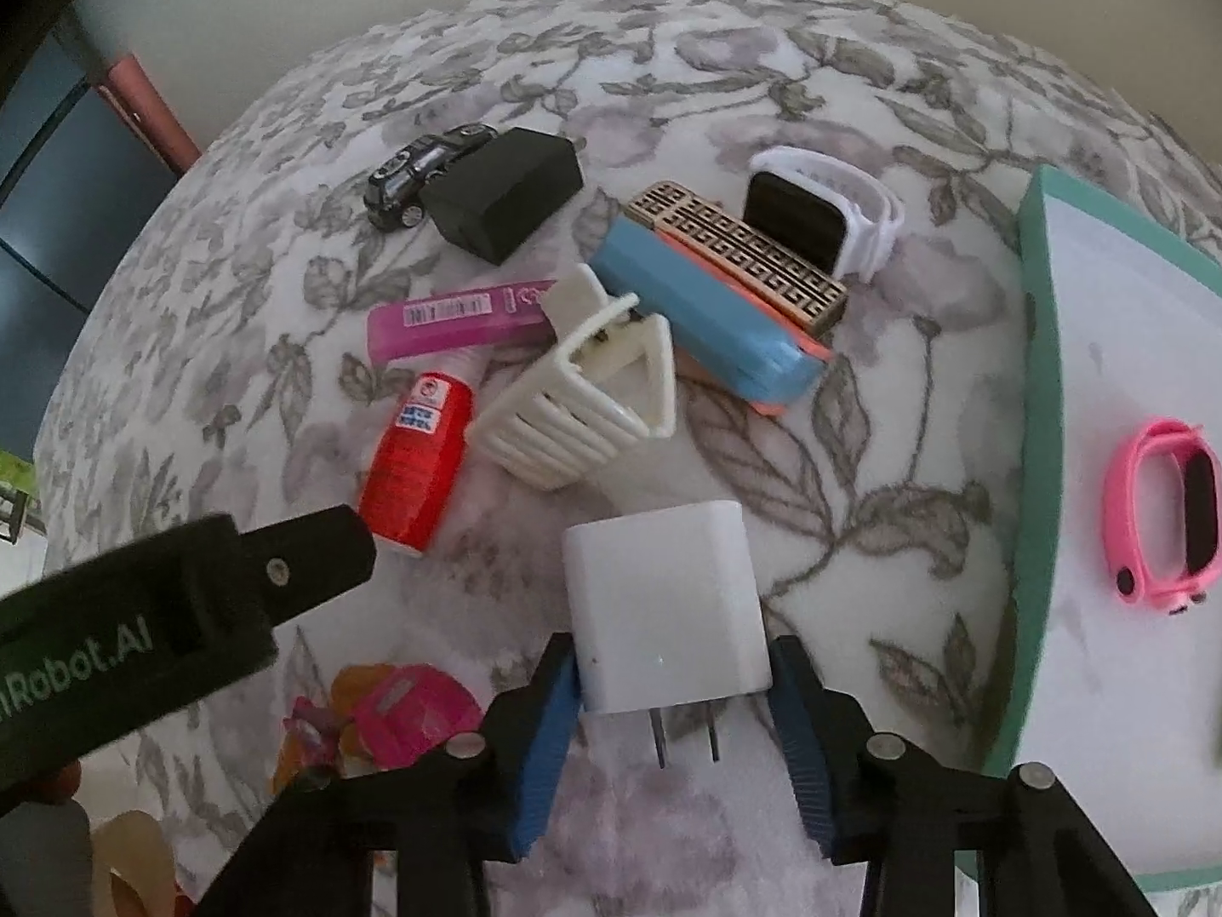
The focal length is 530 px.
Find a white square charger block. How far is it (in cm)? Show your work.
Location: (662, 591)
Edges: (649, 512), (680, 703)
Size in the image = √((680 − 649)² + (703 − 512)²) = 193 px
Real size ≈ 4.1 cm
Depth = focal length × real size ÷ size in the image = 530 × 4.1 ÷ 193 = 11.3 cm
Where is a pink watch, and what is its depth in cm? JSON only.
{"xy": [1121, 537], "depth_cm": 10.6}
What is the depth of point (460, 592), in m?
0.140
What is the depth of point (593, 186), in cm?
18.1
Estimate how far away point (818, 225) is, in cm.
13.4
